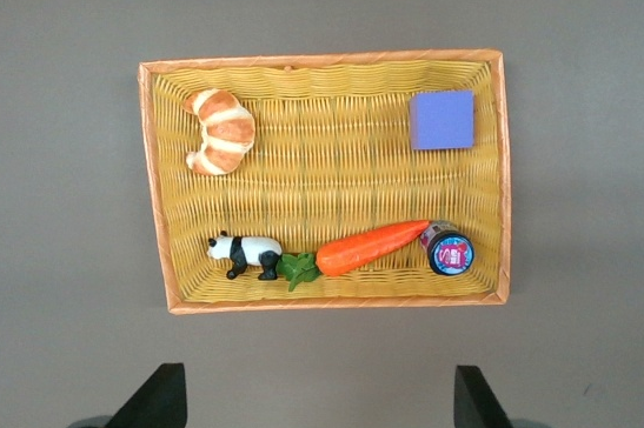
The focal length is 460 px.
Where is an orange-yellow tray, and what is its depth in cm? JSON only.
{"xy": [334, 158], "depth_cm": 56.5}
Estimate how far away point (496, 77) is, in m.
0.494
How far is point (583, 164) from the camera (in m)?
0.566
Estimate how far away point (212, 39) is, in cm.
54.9
